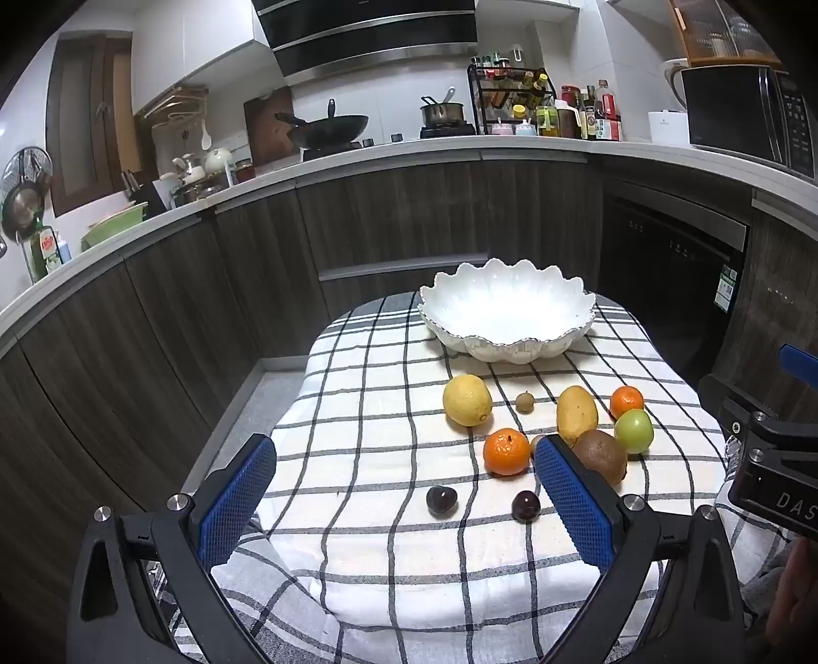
Taking depth into account, the white scalloped bowl at (x=495, y=312) and the small dark fruit at (x=526, y=503) are 14.9 in apart.
The true width of the lemon at (x=467, y=400) is 2.1 in.
The camera sees the small dark fruit at (x=526, y=503) at a depth of 9.2 in.
Comparing the brown kiwi at (x=597, y=450) with the yellow fruit at (x=577, y=416), the nearer to the camera is the brown kiwi.
